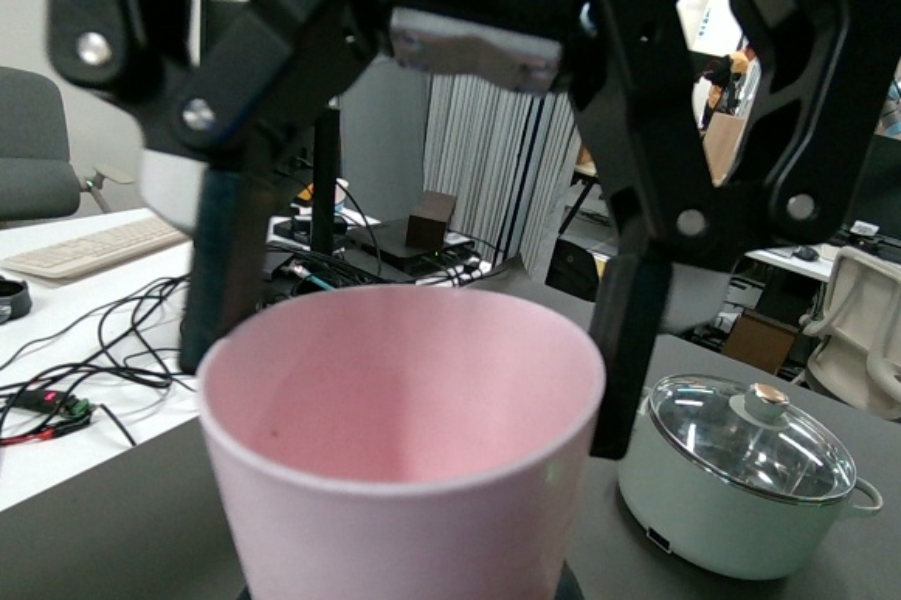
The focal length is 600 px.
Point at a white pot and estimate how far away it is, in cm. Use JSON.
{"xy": [735, 479], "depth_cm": 61.7}
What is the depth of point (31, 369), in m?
0.779
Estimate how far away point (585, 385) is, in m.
0.108
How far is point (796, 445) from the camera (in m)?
0.670
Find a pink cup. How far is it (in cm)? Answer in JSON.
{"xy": [397, 433], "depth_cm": 13.7}
